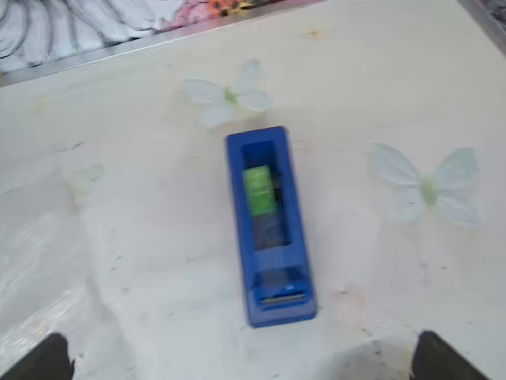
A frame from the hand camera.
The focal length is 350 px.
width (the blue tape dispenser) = 5.3 centimetres.
